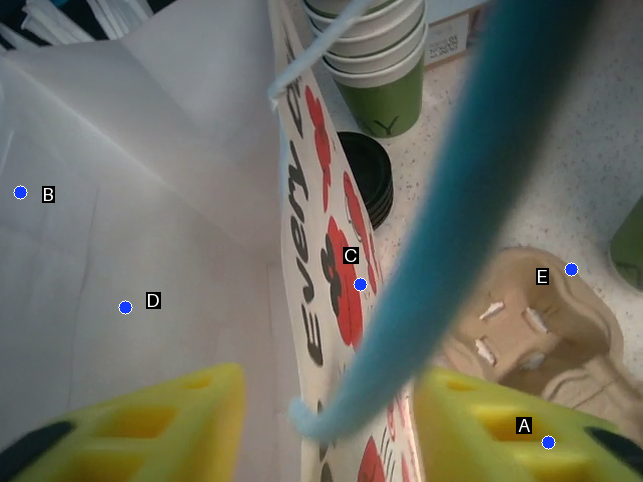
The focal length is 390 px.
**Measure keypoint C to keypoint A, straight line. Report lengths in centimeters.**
12.6 centimeters

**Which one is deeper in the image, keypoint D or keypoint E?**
keypoint E

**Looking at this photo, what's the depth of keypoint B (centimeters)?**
14.3 centimeters

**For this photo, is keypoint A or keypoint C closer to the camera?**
keypoint A

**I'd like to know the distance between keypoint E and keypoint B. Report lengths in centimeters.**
31.0 centimeters

